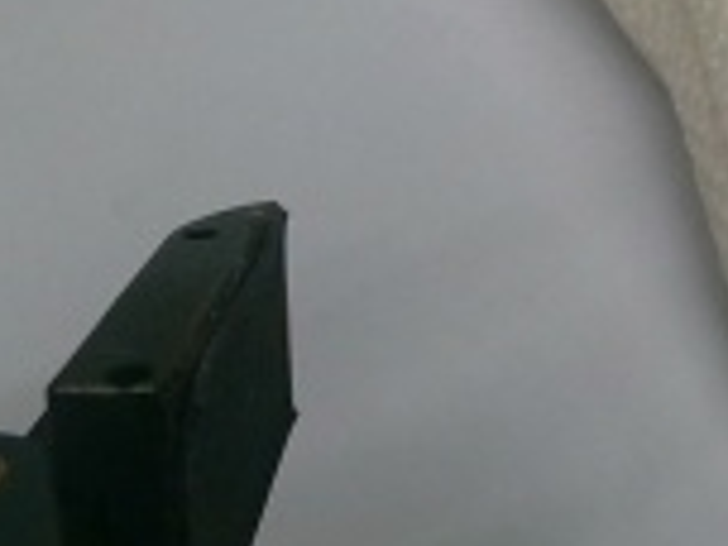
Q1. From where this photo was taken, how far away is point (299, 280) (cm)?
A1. Close to 16.1cm.

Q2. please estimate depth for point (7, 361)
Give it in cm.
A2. Close to 15.6cm.

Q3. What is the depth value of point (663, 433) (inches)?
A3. That's 6.0in.

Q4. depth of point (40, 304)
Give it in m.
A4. It's 0.161m away.

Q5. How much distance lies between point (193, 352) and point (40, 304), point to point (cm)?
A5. roughly 9.1cm

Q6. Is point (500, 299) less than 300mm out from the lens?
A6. Yes

